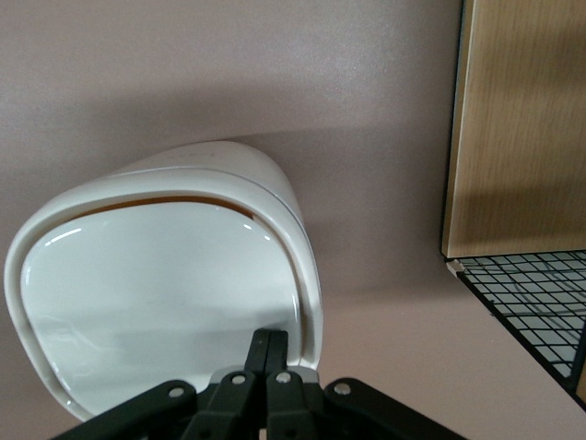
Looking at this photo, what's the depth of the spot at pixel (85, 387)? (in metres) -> 0.160 m
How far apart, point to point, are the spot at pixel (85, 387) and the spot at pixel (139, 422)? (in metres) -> 0.092 m
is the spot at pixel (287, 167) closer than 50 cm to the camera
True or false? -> true
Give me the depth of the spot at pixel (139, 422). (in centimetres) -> 9.0 cm
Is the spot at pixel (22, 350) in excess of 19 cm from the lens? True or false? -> true
